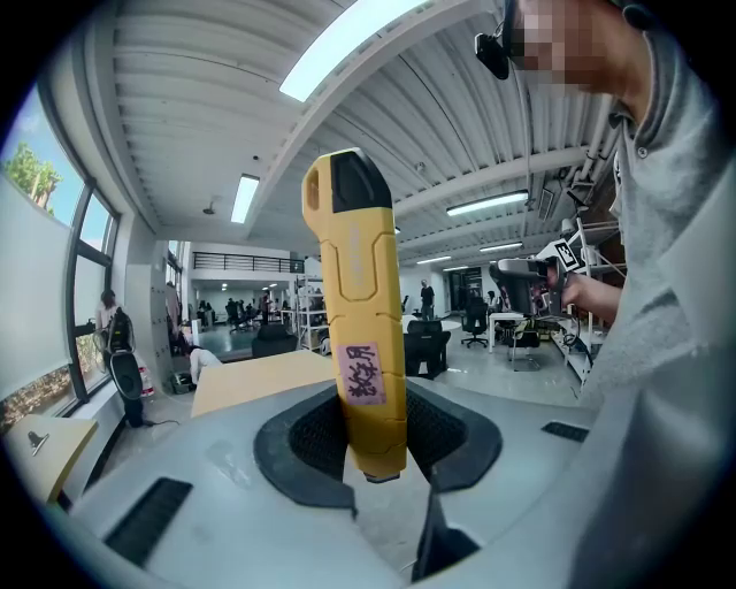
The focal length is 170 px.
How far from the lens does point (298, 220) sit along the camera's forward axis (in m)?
3.20

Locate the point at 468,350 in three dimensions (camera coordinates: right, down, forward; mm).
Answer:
(2154, 1231, 3478)

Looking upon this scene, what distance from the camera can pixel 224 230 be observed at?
2905 millimetres

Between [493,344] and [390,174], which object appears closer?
[390,174]

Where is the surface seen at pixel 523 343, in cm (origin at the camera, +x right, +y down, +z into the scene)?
(245.3, 78.2, 222.4)

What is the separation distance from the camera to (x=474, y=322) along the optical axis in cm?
355.3

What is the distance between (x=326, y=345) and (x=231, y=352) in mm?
2133

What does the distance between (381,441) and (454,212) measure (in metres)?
3.06

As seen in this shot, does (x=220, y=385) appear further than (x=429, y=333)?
No

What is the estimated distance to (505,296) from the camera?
324 millimetres

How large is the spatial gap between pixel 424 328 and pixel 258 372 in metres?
1.70

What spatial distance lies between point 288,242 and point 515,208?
5.39m

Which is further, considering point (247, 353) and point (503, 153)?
point (247, 353)

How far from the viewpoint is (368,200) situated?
6.5cm

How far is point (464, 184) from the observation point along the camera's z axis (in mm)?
2074

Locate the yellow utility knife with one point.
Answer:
(360, 335)

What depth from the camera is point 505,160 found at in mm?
1567

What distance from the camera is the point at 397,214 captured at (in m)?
3.02
